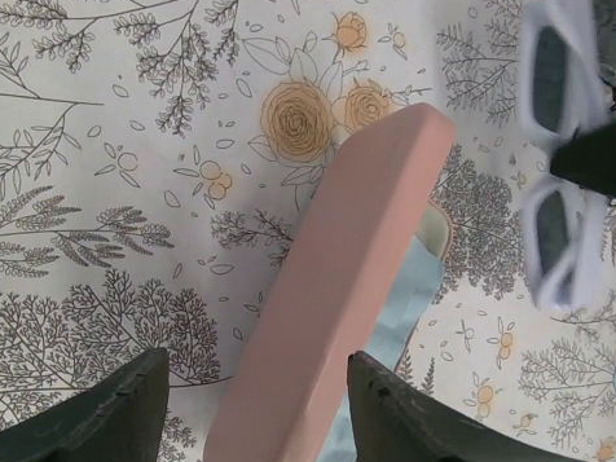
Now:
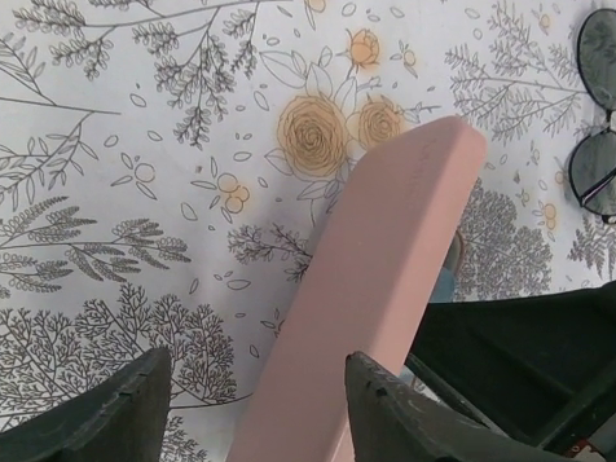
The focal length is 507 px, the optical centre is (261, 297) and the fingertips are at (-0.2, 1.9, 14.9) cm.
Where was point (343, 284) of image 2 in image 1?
[315, 269]
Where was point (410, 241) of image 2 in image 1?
[374, 228]
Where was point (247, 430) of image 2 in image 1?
[227, 410]
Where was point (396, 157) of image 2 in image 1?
[370, 143]
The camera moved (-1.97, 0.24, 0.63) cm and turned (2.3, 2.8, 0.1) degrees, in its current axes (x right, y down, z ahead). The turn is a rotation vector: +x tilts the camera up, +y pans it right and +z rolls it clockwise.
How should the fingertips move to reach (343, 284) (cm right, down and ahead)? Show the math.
Match in image 1: (315, 269)
Lens distortion: small
With the camera's turn undone = (315, 269) rotated by (-2.3, -2.8, -0.1) degrees = (290, 289)
Parallax in x = 290 - 343 = -53 px
Pixels from centre = 290 - 261 = 29 px
Depth = (focal length * move right - pixels from centre * move ahead) / parallax = (507 * (-1.97) - 29 * 0.63) / (-53) = (-998.79 - 18.27) / (-53) = -1017.06 / (-53) = 19.2 cm
Right of the camera = (x - centre x) * depth / focal length = (343 - 261) * 19.2 / 507 = 3.1 cm
Down from the camera = (y - centre y) * depth / focal length = (284 - 297) * 19.2 / 507 = -0.5 cm
From the fingertips = (right, down, depth) - fingertips = (3.1, -0.5, 19.2) - (-0.2, 1.9, 14.9) = (3.3, -2.4, 4.3) cm
Between the fingers? no
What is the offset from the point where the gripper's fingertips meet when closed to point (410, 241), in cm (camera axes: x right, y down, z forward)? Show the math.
Match in image 1: (374, 228)
Lens distortion: small
With the camera's turn undone = (374, 228) rotated by (-2.3, -2.8, -0.1) degrees = (348, 249)
Parallax in x = 348 - 410 = -62 px
Pixels from centre = 348 - 261 = 87 px
Depth = (focal length * move right - pixels from centre * move ahead) / parallax = (507 * (-1.97) - 87 * 0.63) / (-62) = (-998.79 - 54.81) / (-62) = -1053.6 / (-62) = 17.0 cm
Right of the camera = (x - centre x) * depth / focal length = (410 - 261) * 17.0 / 507 = 5.0 cm
Down from the camera = (y - centre y) * depth / focal length = (241 - 297) * 17.0 / 507 = -1.9 cm
From the fingertips = (right, down, depth) - fingertips = (5.0, -1.9, 17.0) - (-0.2, 1.9, 14.9) = (5.2, -3.8, 2.1) cm
Between the fingers? no
